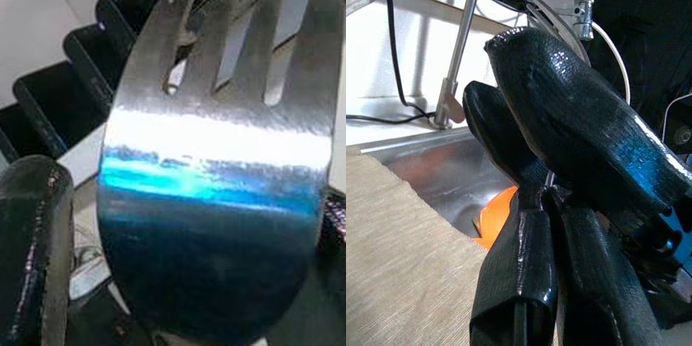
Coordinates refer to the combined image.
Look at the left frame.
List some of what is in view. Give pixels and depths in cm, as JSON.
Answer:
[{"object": "fork", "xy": [217, 188], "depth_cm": 7.1}]

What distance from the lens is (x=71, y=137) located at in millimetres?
691

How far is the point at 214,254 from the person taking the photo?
0.232 ft

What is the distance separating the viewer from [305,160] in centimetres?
7.3

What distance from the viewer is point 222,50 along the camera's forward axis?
3.26 inches

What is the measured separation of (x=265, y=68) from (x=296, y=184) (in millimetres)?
19

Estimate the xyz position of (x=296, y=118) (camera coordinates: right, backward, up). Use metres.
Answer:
(0.016, -0.076, 0.007)

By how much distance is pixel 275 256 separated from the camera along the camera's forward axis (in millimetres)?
71

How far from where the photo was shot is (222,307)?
0.240 ft

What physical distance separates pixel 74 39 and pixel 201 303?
23.86 inches

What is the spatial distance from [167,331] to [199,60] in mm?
39

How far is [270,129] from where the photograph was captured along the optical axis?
7.5cm

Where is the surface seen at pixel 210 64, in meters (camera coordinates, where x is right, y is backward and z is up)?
(0.005, -0.081, 0.016)

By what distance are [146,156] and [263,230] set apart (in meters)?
0.02

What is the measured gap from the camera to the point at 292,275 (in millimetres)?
72
